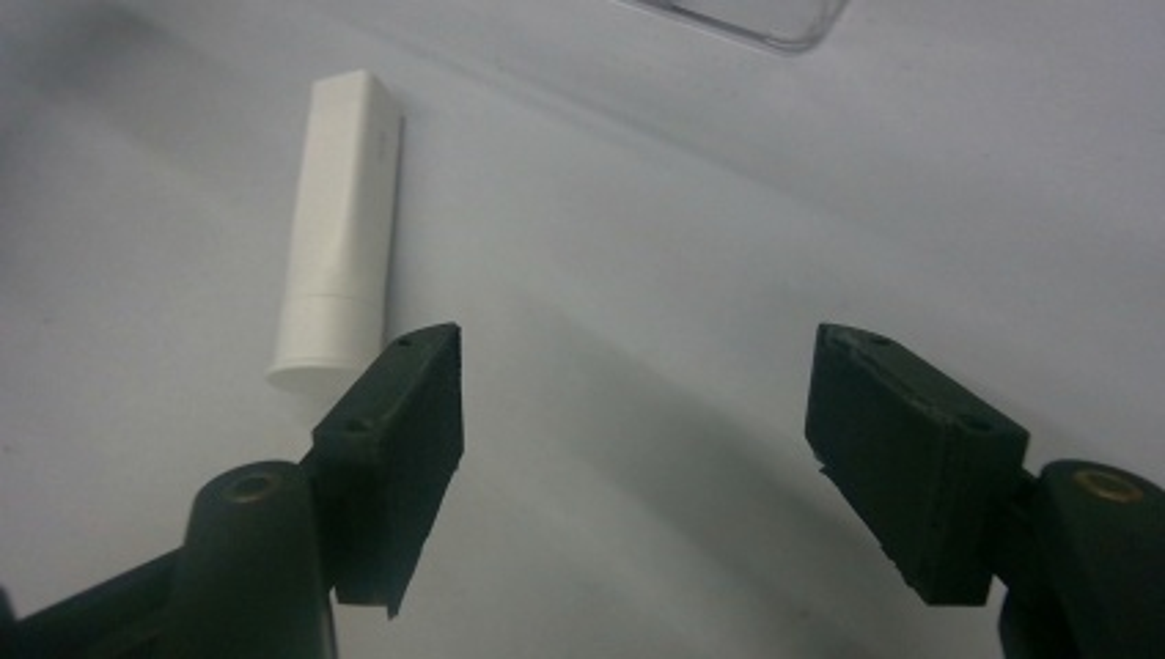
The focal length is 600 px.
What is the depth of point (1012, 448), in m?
0.065
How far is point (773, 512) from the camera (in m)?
0.123
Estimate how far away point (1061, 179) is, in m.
0.128
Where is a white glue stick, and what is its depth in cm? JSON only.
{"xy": [328, 344], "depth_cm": 13.8}
